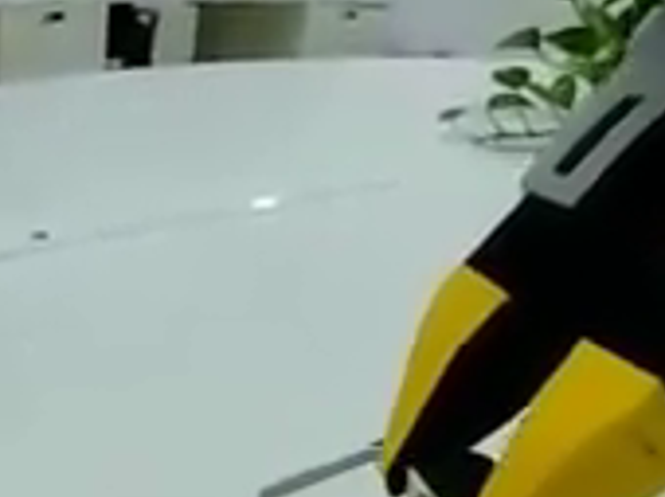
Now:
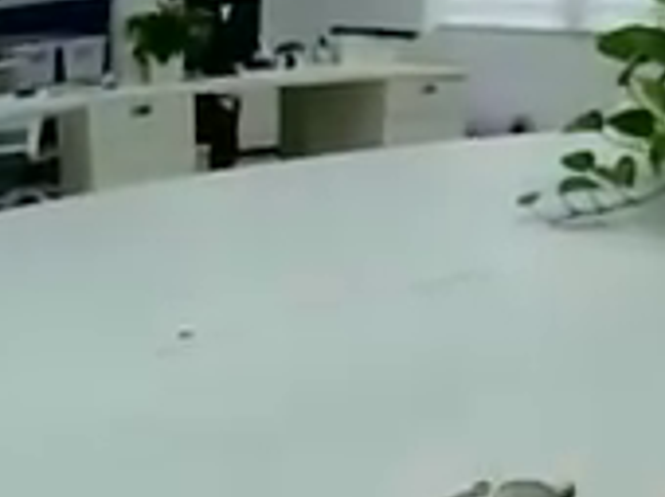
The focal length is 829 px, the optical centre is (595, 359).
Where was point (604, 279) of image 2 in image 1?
hidden
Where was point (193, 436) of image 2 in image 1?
[24, 359]
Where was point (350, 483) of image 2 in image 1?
[211, 431]
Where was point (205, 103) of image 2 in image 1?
[120, 14]
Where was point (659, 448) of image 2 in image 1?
hidden
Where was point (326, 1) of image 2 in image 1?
out of view
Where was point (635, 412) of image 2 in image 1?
hidden
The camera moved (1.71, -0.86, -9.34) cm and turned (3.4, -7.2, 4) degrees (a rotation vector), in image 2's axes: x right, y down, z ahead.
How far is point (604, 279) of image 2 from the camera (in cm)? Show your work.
In image 1: hidden, so can't triangulate
Estimated depth ≈ 68.4 cm
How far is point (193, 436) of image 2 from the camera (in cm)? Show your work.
In image 1: (24, 359)
Lens distortion: too large to triangulate
Estimated depth ≈ 39.5 cm
